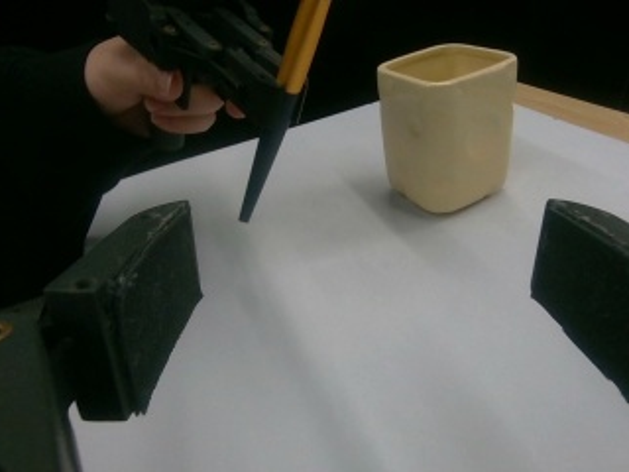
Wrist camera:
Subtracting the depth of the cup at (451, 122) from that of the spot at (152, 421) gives -4.9 cm.
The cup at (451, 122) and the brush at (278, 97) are 14.3 cm apart.
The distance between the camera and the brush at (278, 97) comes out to 20.5 cm.
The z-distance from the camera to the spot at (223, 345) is 28.0 cm.
